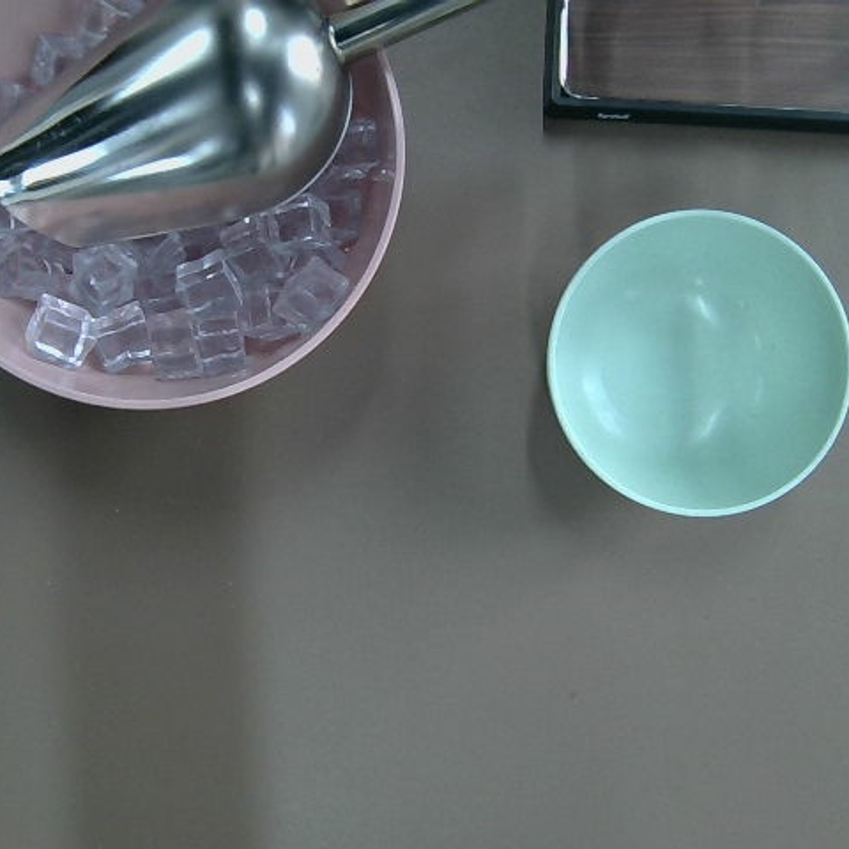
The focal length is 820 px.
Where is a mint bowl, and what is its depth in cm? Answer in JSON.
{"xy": [701, 365], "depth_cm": 39.9}
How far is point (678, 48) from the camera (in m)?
0.41
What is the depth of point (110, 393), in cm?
32.2
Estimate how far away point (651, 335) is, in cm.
40.1
